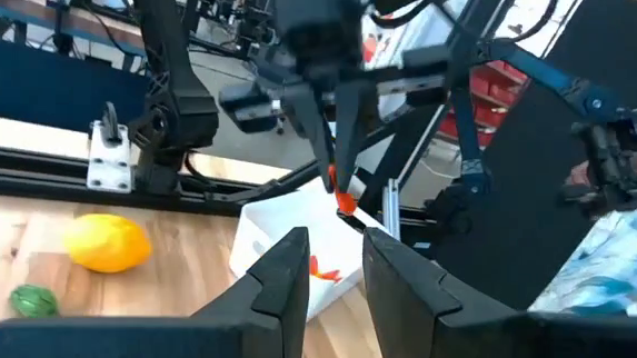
- From where this photo was taken, how far away is the spot at (165, 58), in mm?
- 424 millimeters
- How far is the spot at (23, 113) from the spot at (415, 314), in mm?
- 1490 millimeters
- Given the spot at (356, 122) and the spot at (159, 176), return the one closer to the camera.
- The spot at (356, 122)
- By how much does the camera's distance to the spot at (23, 113) exceed its distance to the spot at (415, 314), in mm?
- 1085 millimeters
- For this image, determine the depth of the spot at (201, 168). (in mm)
- 602 millimeters
- Can you tell how far the spot at (106, 185) is from the camera, in mm?
- 440 millimeters
- Can you estimate how far the spot at (106, 185) is from the spot at (356, 122), in mm?
- 344 millimeters
- How far is the spot at (159, 176) located from the spot at (165, 58), in mm?
- 146 millimeters
